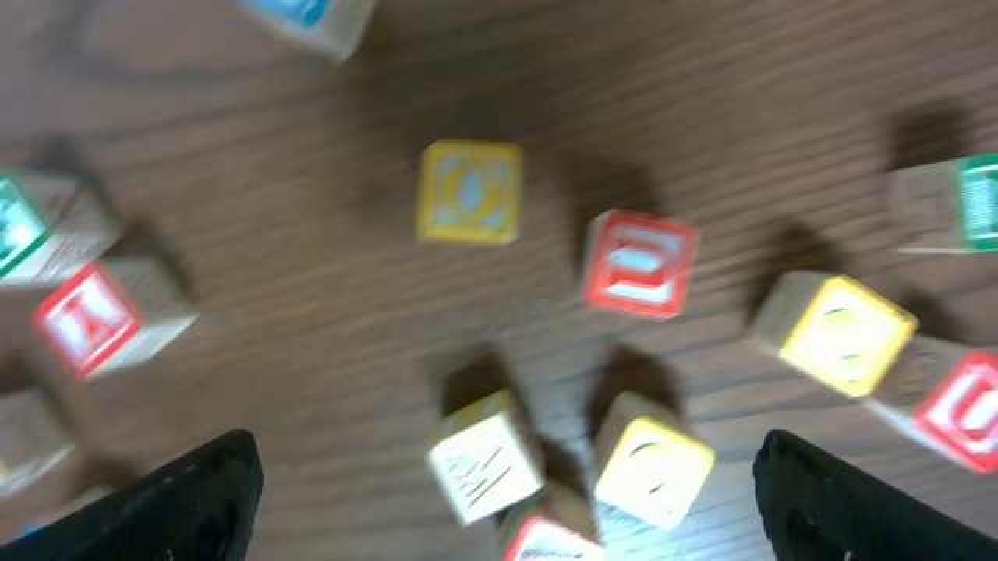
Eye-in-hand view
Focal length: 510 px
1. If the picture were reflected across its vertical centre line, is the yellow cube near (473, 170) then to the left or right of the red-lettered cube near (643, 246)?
right
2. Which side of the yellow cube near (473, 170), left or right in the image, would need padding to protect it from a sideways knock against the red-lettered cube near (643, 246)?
right
